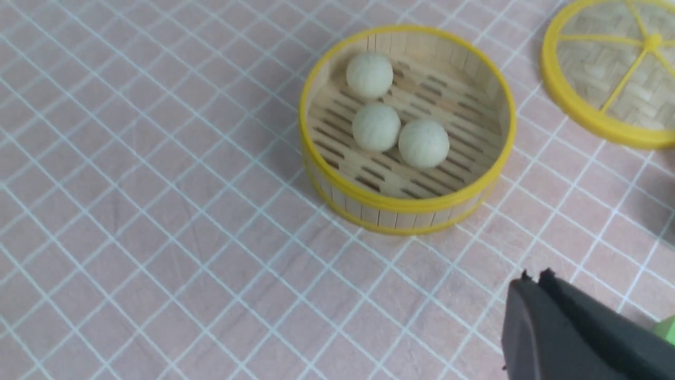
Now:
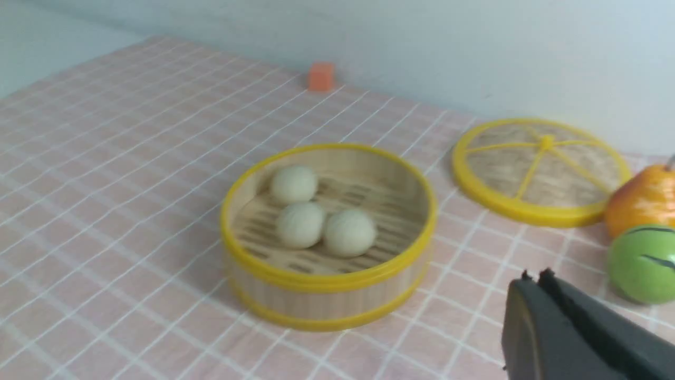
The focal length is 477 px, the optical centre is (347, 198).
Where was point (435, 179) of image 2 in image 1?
[520, 70]
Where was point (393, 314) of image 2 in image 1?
[457, 227]
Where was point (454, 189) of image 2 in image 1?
[537, 85]
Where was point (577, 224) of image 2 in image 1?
[658, 147]
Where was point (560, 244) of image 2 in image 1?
[635, 170]
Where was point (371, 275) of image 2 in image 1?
[443, 201]
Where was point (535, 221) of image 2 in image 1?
[614, 138]
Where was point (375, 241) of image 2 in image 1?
[448, 154]
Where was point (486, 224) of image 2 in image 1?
[563, 136]
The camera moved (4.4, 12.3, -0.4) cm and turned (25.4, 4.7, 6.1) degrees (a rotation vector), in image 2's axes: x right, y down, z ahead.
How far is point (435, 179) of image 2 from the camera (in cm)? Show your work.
Same point in image 1: (520, 70)
Lens distortion: small
Corrected for the turn = (520, 70) rotated by (-25.4, -4.7, -6.1) degrees = (470, 271)
Disparity in y = 271 - 179 = 92 px
Pixels from centre = 271 - 198 = 73 px
Depth = (focal length · move down - pixels from centre · move ahead) / disparity = (477 · 12.3 - 73 · (-0.4)) / 92 = (5867.1 - (-29.2)) / 92 = 5896.3 / 92 = 64.1 cm
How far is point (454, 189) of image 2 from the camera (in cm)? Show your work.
Same point in image 1: (537, 85)
Lens distortion: small
Corrected for the turn = (537, 85) rotated by (-25.4, -4.7, -6.1) degrees = (489, 283)
Disparity in y = 283 - 189 = 94 px
Pixels from centre = 283 - 198 = 85 px
Depth = (focal length · move down - pixels from centre · move ahead) / disparity = (477 · 12.3 - 85 · (-0.4)) / 94 = (5867.1 - (-34)) / 94 = 5901.1 / 94 = 62.8 cm
